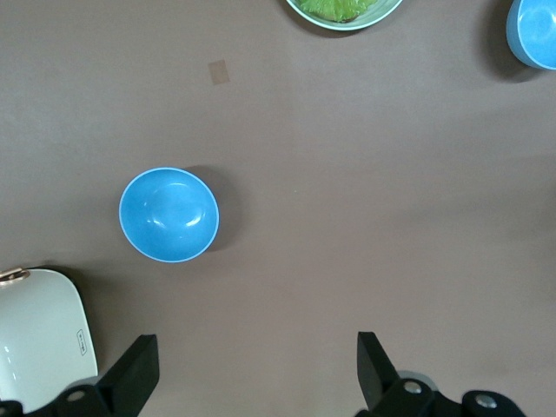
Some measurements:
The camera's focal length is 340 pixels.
Is the blue bowl @ (168, 208) small enough across to fit a 10 cm opening? True or false?
Answer:
false
Report the depth value at the blue bowl @ (168, 208). [centimetres]
Answer:
49.7 cm
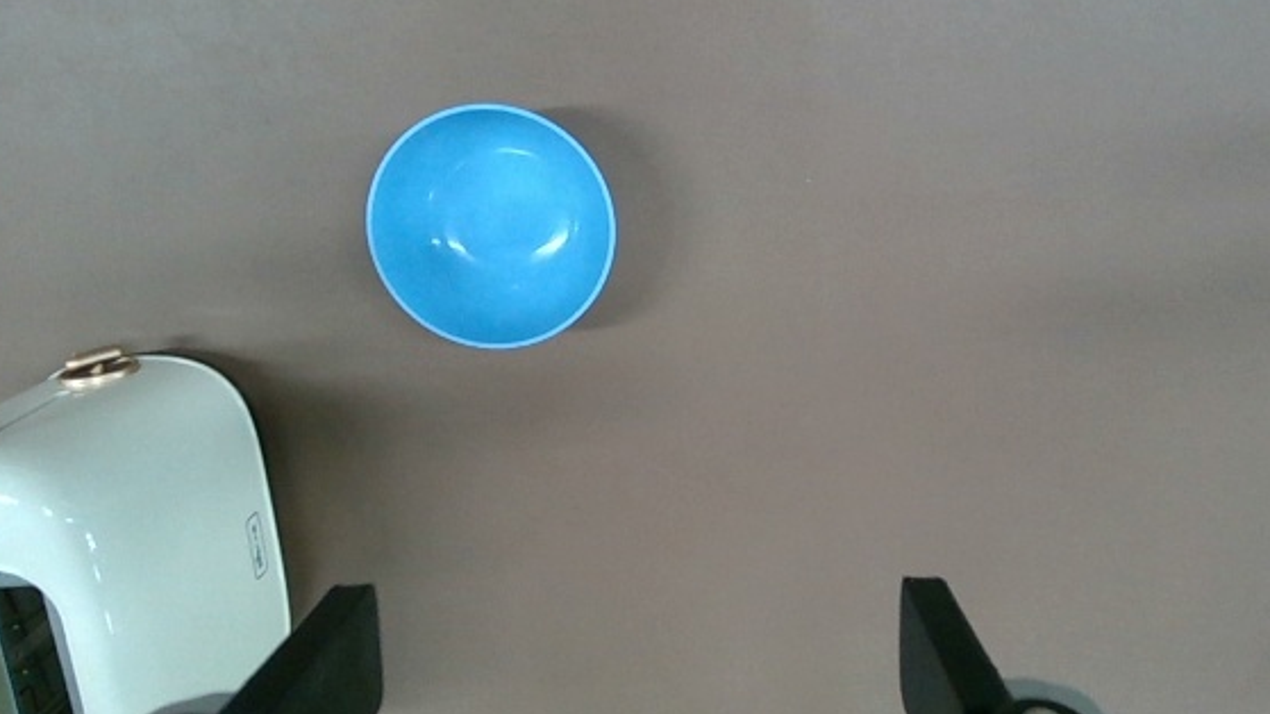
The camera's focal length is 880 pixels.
Report the depth value at the blue bowl @ (489, 214). [centimetres]
Answer:
51.5 cm
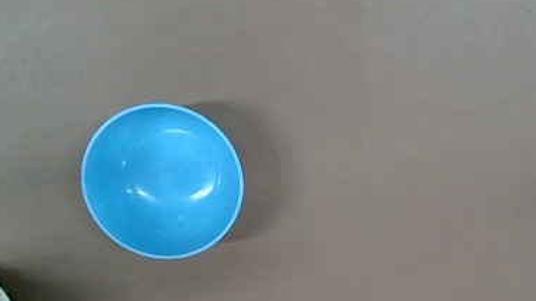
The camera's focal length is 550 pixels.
Report the depth value at the blue bowl @ (161, 171). [centimetres]
Answer:
50.2 cm
